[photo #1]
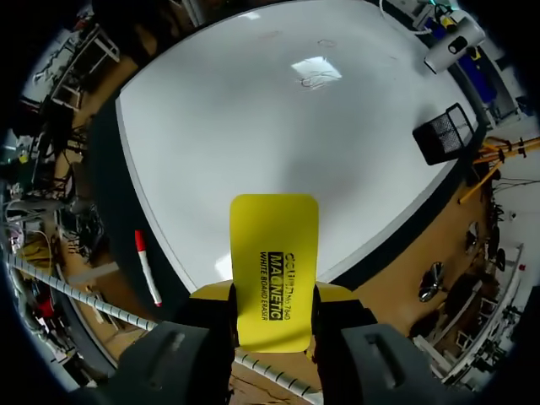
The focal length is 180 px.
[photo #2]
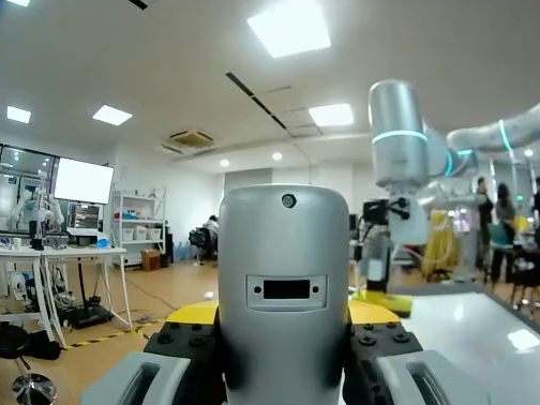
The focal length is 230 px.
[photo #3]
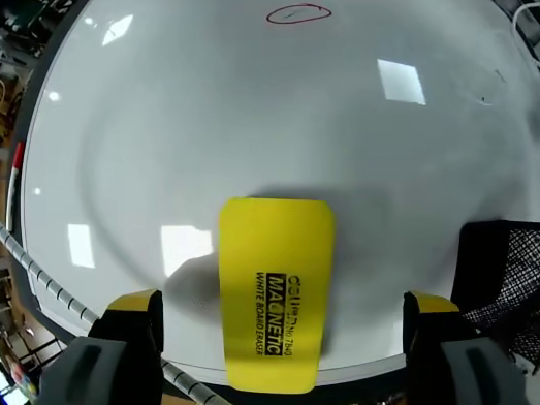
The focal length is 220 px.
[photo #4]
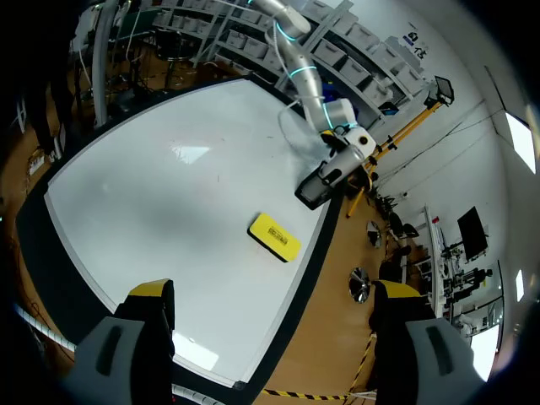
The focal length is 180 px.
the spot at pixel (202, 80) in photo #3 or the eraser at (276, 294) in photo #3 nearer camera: The eraser at (276, 294) in photo #3.
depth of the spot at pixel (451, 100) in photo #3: 4.3 inches.
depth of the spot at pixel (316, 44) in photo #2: 65.8 inches.
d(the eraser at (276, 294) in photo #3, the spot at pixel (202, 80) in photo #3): 5.2 inches.
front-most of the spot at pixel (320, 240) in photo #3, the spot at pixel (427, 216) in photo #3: The spot at pixel (320, 240) in photo #3.
